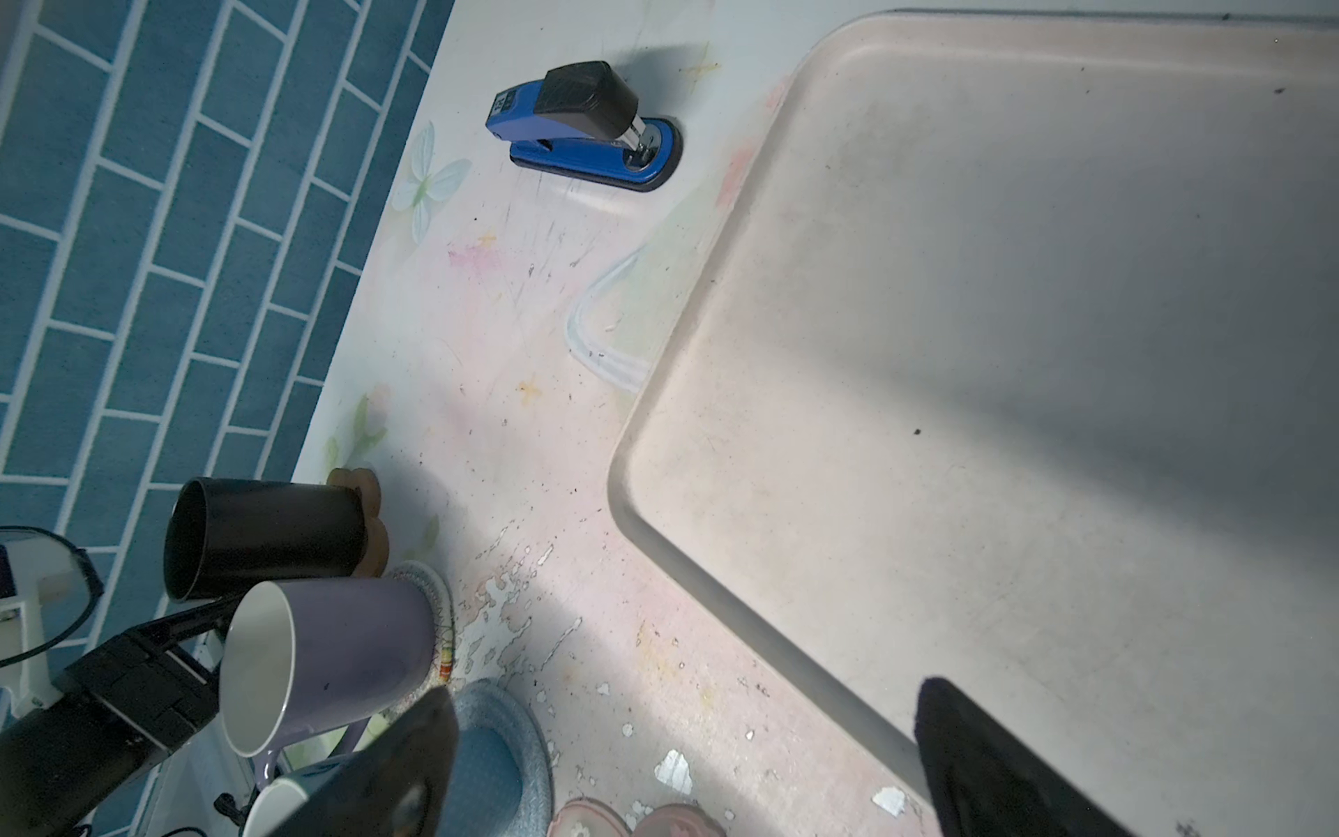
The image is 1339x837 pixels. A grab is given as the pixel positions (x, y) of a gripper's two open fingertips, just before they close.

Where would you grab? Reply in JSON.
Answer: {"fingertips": [[565, 178], [653, 70]]}

